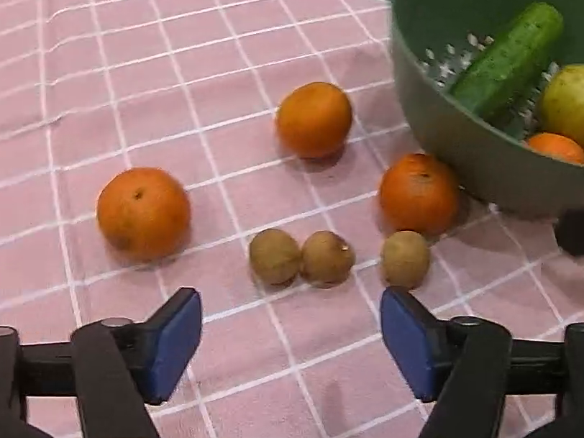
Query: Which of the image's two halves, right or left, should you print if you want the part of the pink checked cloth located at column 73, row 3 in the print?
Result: left
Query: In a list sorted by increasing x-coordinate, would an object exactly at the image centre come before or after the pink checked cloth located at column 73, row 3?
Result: after
